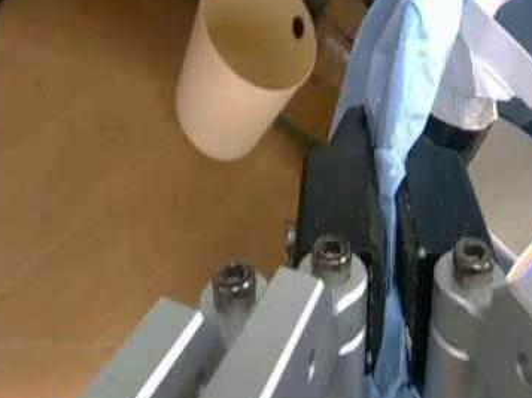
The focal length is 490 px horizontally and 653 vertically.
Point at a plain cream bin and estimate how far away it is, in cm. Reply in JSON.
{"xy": [251, 51], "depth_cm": 102.6}
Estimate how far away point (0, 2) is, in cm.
87.5
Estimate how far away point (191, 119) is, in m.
0.932
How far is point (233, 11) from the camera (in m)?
0.961
